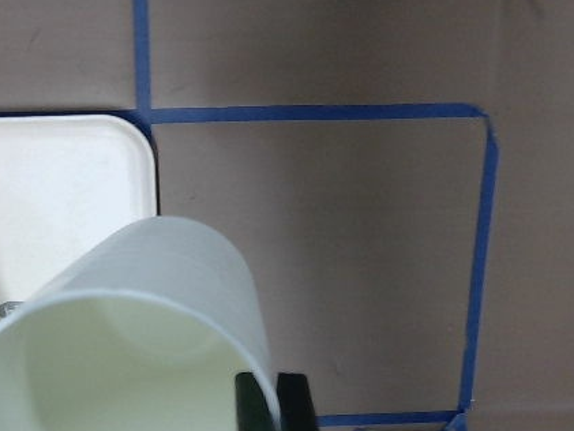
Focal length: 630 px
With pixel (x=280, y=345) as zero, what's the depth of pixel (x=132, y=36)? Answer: Roughly -8.1 cm.
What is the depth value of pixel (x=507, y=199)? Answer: It's 46.2 cm away.
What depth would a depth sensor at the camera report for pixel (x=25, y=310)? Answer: About 15.1 cm.
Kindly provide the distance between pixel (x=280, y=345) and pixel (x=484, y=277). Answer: Best guess: 15.8 cm.
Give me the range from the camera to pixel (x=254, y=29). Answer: It's about 40.7 cm away.
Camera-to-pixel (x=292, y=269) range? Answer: I'd estimate 46.2 cm.
